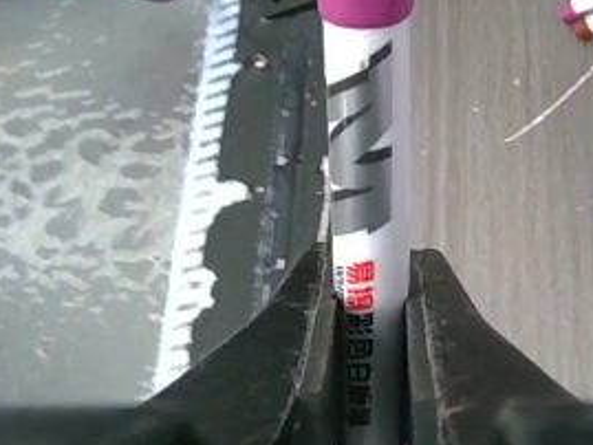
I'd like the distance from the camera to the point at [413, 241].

around 16.0 in

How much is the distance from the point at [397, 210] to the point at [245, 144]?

around 15.3 in

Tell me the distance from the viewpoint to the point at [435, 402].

around 3.2 in

